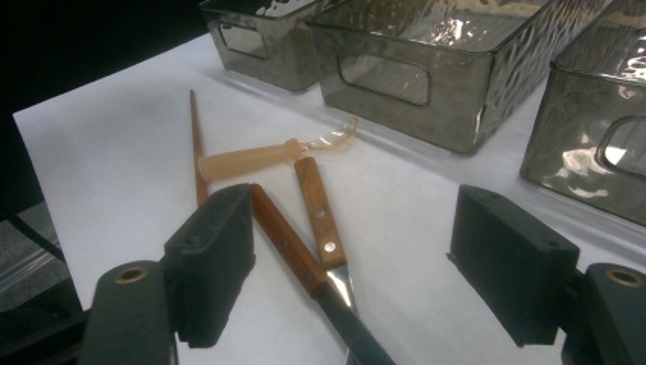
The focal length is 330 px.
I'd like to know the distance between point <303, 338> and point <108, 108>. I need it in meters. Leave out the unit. 0.372
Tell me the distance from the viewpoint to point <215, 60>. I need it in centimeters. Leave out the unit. 44.6
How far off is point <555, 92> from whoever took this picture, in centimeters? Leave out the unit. 16.4
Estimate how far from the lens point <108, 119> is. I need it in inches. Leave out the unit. 14.5
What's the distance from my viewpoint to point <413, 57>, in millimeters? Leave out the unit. 212
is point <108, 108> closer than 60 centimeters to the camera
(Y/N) Y
